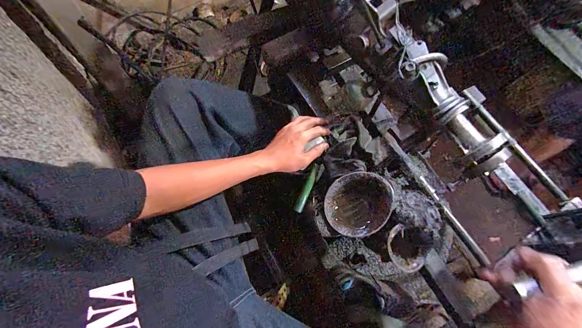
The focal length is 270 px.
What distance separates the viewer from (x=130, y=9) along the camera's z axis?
1.307 m

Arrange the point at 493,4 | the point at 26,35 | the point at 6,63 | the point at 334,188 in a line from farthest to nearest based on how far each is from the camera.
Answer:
the point at 493,4 → the point at 26,35 → the point at 6,63 → the point at 334,188

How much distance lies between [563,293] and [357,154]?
332 mm

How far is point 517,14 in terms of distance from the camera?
1219mm

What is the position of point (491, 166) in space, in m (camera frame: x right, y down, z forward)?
(0.334, 0.005, 0.446)

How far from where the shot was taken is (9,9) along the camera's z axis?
3.055 feet

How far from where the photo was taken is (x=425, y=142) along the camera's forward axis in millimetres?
525

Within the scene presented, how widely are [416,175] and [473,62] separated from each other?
126.4 cm

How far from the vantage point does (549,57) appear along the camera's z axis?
117.5 centimetres

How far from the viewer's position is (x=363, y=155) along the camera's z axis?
1.670 feet

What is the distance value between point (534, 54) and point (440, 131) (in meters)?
1.172

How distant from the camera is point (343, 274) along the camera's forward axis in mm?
799

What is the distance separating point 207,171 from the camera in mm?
459

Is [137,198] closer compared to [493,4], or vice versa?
[137,198]

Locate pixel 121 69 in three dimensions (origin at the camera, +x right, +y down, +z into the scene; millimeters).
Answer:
(-793, -442, 1250)

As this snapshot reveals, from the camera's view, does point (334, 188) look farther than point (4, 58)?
No

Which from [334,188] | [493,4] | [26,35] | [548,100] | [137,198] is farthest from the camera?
[493,4]

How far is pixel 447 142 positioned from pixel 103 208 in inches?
21.86

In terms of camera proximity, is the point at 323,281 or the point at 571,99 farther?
the point at 571,99

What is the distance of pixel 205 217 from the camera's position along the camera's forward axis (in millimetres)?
493

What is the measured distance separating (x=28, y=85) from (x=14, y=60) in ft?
0.258

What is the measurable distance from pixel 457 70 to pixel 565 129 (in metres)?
0.561

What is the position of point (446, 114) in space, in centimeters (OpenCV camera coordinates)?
(27.8, -8.9, 47.9)
